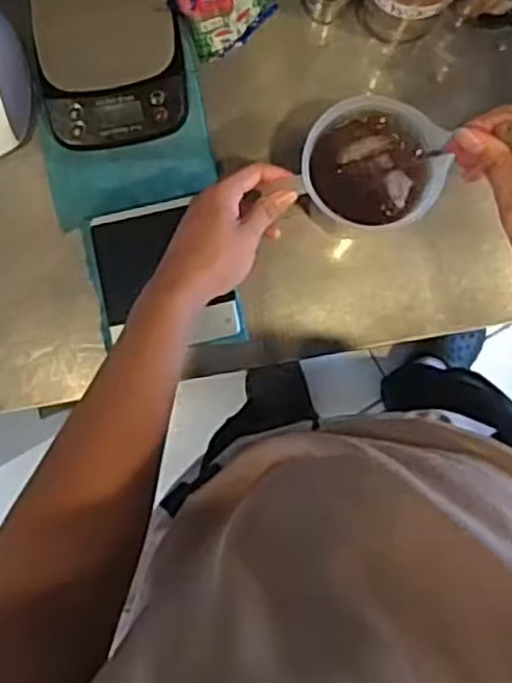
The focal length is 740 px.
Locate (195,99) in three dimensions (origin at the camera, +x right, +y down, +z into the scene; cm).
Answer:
(-6.4, -25.6, 74.3)

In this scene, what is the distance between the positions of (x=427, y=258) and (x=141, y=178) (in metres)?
0.302

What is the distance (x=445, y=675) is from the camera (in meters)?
0.276

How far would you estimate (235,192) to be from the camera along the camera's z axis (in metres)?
0.593

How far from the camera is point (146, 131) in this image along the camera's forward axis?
29.10 inches

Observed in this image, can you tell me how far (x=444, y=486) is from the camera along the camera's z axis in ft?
1.239

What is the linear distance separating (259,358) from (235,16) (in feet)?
1.153

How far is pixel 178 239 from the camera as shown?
57.7 cm

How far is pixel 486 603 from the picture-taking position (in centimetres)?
30.5

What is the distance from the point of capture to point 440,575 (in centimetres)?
32.0

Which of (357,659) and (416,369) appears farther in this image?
(416,369)

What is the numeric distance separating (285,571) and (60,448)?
0.662 ft

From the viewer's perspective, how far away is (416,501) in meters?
0.365

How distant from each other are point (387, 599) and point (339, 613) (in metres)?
0.022

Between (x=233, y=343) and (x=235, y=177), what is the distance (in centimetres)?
20.2

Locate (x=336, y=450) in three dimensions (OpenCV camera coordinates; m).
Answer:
(0.043, 0.056, 0.430)

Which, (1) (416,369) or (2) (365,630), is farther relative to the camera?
(1) (416,369)

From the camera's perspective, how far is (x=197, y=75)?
74.7cm

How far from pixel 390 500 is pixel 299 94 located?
52.2 cm

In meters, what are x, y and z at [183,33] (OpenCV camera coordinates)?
(-0.076, -0.326, 0.736)
